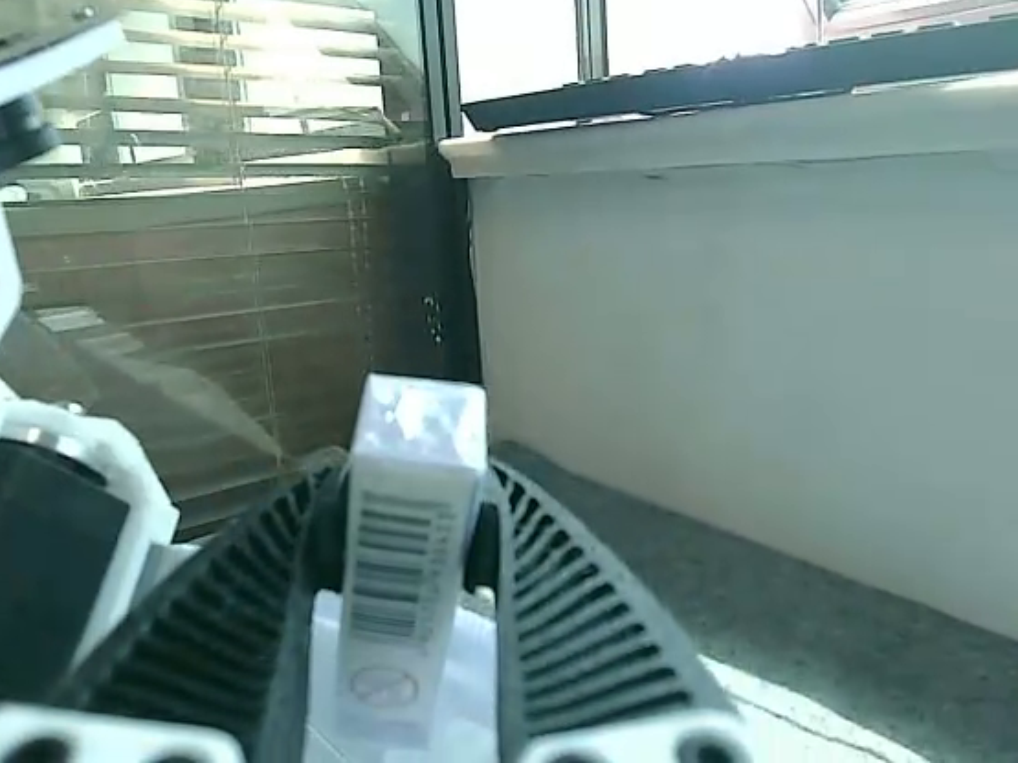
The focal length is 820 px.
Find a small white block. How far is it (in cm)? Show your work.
Location: (404, 600)
Opposite edges: (345, 556), (463, 569)
Size in pixels = √((463 - 345)² + (569 - 556)²) = 119 px
Actual size ≈ 1.6 cm
Distance from the camera = focal length · actual size / size in pixels = 820 · 1.6 / 119 = 11.0 cm
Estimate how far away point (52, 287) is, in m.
0.59
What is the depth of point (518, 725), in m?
0.08
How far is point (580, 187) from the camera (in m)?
0.62
